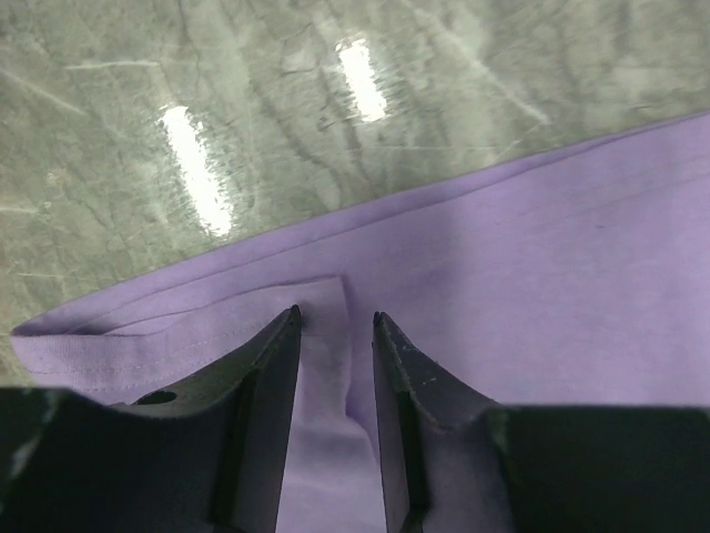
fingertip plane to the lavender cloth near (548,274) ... 16 mm
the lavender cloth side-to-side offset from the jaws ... 75 mm to the right
